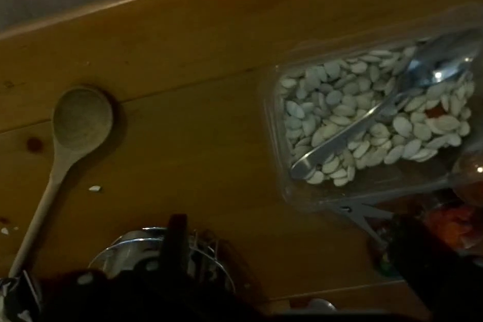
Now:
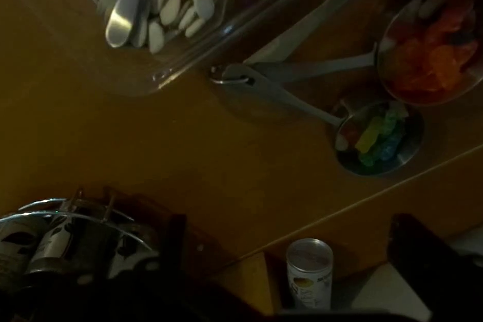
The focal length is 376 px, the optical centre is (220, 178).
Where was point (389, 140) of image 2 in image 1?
hidden
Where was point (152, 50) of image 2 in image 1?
[310, 182]
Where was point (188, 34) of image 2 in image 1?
[336, 183]
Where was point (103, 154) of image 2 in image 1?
[220, 210]
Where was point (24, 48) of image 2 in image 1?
[212, 137]
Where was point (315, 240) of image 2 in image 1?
[329, 303]
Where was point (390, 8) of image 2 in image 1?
[435, 194]
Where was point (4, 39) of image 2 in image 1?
[202, 128]
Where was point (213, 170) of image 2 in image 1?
[285, 240]
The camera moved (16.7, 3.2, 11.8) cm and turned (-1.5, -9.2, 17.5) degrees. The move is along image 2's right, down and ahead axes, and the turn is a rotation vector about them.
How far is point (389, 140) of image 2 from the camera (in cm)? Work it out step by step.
Match in image 1: hidden, so can't triangulate
Depth by eye ~ 26.9 cm
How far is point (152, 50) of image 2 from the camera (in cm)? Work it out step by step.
Match in image 1: (310, 182)
Lens distortion: small
Corrected for the turn = (310, 182) rotated by (1.5, 9.2, -17.5) degrees = (371, 134)
Parallax in x = 371 - 152 = 219 px
Pixels from centre = 371 - 220 = 151 px
Depth = (focal length * move right - pixels from centre * move ahead) / parallax = (376 * 16.7 - 151 * 11.8) / 219 = (6279.2 - 1781.8) / 219 = 4497.4 / 219 = 20.5 cm
